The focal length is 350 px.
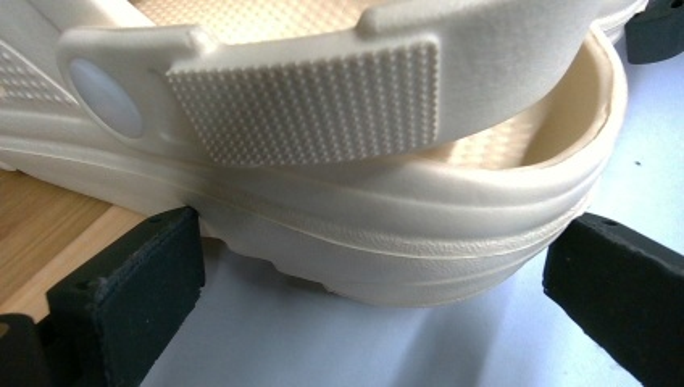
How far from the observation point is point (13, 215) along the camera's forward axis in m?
0.117

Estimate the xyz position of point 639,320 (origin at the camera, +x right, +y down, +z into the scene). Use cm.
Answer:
(5.6, 2.4, 6.5)

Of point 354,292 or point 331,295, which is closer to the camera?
point 354,292

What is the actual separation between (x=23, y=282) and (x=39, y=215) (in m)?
0.024

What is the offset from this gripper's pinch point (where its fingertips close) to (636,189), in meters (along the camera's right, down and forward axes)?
(0.109, -0.009, 0.026)

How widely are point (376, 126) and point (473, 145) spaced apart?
51 millimetres

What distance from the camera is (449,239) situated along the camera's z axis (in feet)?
0.215

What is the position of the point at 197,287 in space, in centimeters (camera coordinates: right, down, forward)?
(-3.4, 2.2, 8.2)

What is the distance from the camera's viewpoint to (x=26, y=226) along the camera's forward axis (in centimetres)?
11.5

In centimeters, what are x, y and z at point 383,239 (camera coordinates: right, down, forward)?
(0.8, 0.9, 6.7)

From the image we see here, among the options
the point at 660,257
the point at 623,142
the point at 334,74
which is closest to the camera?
the point at 334,74

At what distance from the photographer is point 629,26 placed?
0.150m

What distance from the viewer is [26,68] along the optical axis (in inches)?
2.80

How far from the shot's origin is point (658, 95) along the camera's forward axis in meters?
0.164

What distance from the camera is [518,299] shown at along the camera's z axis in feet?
0.385

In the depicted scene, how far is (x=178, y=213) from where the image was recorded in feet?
0.256

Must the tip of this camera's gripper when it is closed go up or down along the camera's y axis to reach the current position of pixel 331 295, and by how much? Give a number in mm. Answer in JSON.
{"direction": "down", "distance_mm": 26}

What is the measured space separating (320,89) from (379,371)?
0.092 metres

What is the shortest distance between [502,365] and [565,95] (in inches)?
3.17

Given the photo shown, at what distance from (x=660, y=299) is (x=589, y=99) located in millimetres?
41

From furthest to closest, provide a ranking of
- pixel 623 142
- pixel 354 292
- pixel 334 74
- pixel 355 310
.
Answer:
pixel 623 142 → pixel 355 310 → pixel 354 292 → pixel 334 74

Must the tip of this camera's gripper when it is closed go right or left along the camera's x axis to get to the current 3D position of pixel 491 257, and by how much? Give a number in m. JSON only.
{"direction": "right", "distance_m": 0.020}

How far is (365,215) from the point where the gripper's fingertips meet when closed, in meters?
0.049

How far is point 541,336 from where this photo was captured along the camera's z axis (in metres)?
0.112

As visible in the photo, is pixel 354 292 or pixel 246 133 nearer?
pixel 246 133

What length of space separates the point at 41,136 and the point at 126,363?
0.064 m

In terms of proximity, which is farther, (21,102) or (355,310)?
(355,310)
